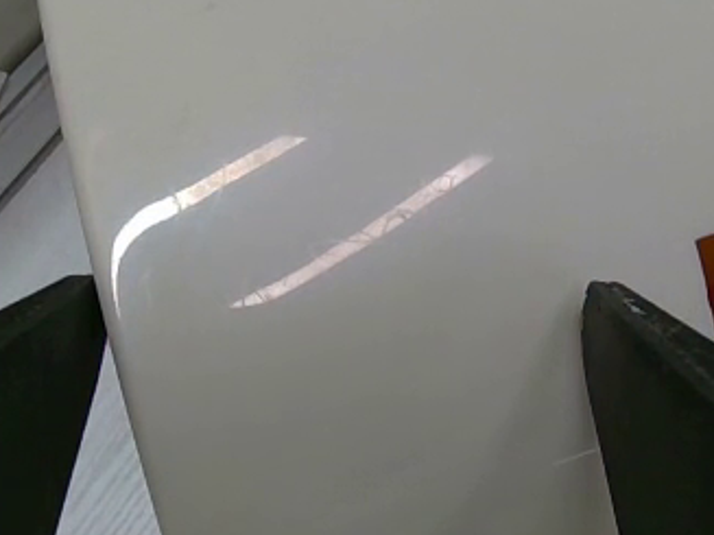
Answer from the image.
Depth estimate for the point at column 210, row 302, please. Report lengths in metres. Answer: About 0.132 metres from the camera.
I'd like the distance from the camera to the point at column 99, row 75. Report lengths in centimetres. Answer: Its depth is about 14.1 centimetres.
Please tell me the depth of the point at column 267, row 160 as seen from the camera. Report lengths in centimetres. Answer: I'd estimate 13.6 centimetres.
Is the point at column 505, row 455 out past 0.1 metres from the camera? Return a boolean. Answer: true
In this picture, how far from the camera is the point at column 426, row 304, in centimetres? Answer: Approximately 13.5 centimetres.
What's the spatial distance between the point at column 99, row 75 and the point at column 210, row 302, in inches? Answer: The distance is about 1.7 inches.
